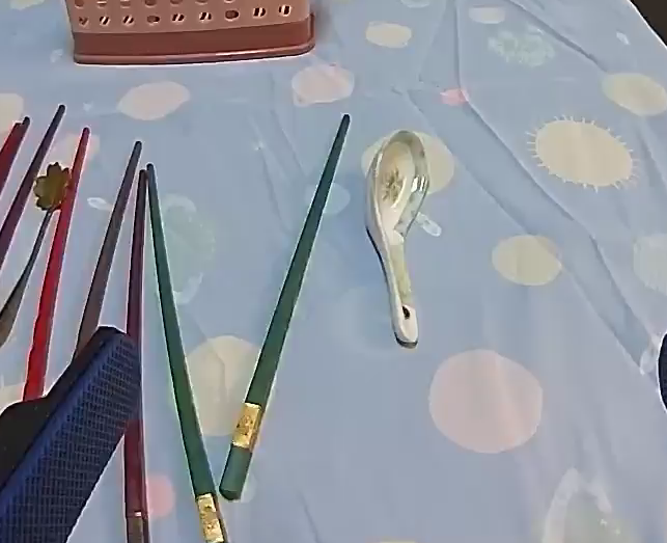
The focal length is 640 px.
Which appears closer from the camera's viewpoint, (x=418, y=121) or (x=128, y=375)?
(x=128, y=375)

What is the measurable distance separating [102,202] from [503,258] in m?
0.213

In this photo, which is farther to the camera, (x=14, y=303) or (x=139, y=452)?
(x=14, y=303)

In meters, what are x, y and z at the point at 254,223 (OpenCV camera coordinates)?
(-0.040, -0.024, 0.325)

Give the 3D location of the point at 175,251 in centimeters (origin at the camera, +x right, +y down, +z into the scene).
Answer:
(-7.8, -0.8, 31.3)

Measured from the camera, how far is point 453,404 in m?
0.253

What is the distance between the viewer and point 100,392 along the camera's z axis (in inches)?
4.04

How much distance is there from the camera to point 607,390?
252 mm

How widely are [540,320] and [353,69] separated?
0.740 ft

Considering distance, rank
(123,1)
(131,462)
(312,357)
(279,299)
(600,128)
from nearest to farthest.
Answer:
1. (131,462)
2. (312,357)
3. (279,299)
4. (600,128)
5. (123,1)

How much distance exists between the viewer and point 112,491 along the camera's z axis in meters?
0.230

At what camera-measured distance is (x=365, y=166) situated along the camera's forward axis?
35.2cm

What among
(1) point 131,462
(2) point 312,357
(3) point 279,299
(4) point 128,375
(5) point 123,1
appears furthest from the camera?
(5) point 123,1

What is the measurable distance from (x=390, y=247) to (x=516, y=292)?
0.207ft

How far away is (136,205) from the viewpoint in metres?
0.336

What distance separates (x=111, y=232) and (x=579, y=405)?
0.783ft

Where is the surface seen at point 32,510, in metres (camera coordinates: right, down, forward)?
(-0.042, 0.035, 0.079)

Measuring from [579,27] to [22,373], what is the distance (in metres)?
0.453

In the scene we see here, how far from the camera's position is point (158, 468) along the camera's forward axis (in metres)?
0.238

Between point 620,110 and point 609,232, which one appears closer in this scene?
point 609,232

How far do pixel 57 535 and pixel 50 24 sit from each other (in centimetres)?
50.4

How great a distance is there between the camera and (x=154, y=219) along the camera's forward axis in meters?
0.325

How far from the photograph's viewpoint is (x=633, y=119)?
1.237 feet
